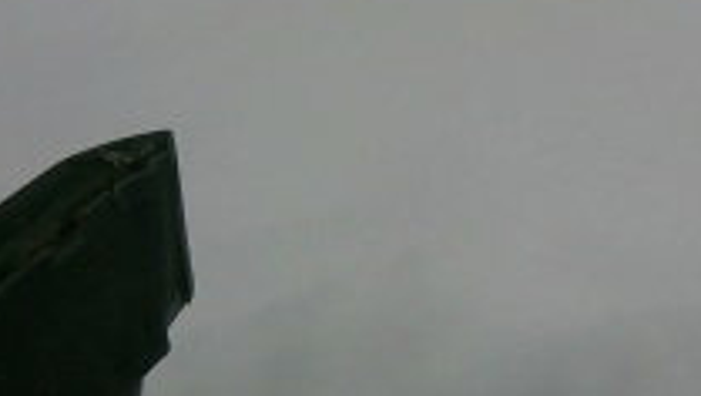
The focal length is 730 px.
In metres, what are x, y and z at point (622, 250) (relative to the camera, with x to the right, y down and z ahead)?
(0.071, 0.014, 0.183)

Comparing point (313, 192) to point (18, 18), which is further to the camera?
point (18, 18)

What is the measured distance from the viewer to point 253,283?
0.600 feet

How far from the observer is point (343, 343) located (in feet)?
0.561

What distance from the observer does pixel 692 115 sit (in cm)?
21.3

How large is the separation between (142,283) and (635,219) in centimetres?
14.3

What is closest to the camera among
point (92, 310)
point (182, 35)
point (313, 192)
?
point (92, 310)

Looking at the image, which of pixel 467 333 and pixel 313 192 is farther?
pixel 313 192

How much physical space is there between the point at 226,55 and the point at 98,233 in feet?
0.561

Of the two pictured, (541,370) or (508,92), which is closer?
(541,370)

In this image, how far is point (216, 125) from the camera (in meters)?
0.219

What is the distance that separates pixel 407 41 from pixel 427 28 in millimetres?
10

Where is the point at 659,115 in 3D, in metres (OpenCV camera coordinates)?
(0.096, -0.025, 0.213)

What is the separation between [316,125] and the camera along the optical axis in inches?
8.55

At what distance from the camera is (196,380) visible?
168mm

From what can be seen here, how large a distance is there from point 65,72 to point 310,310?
0.385 feet

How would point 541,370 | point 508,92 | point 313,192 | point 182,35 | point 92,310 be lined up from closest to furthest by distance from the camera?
point 92,310 → point 541,370 → point 313,192 → point 508,92 → point 182,35

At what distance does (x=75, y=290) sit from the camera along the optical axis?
0.074 metres

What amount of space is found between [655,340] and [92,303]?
0.133m

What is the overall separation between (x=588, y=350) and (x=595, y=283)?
0.063 ft

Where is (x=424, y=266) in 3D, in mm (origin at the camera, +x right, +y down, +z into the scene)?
(19, 17, 183)

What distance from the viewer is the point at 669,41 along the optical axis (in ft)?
0.776

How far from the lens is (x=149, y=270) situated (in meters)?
0.086
